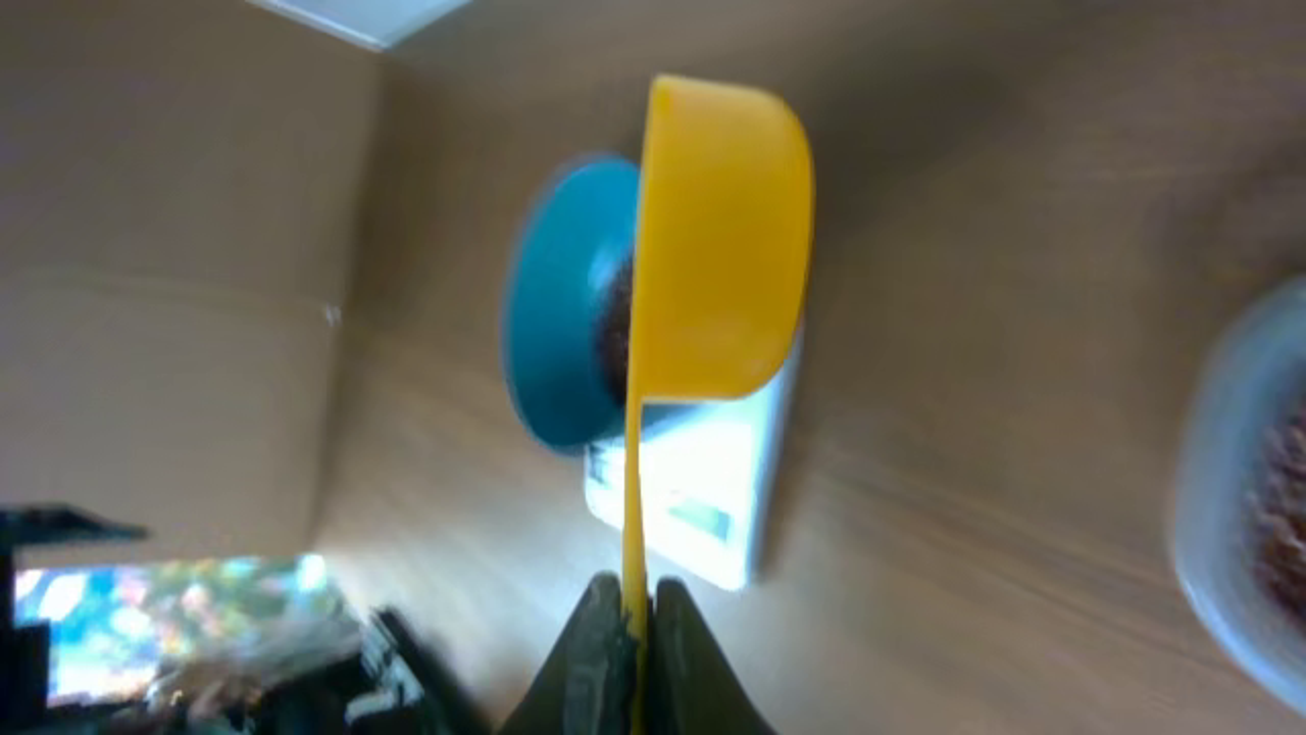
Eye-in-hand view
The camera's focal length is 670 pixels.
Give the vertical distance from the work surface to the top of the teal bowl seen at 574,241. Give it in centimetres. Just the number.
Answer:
9.9
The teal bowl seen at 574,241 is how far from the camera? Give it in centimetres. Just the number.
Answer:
43.8
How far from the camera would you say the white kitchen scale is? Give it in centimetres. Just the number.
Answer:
39.7
